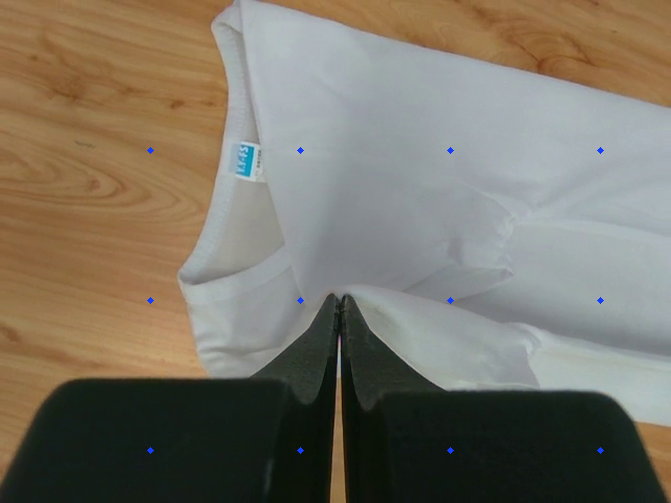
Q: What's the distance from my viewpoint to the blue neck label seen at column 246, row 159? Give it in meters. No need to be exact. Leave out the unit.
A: 0.28
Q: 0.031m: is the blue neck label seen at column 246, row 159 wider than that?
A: nope
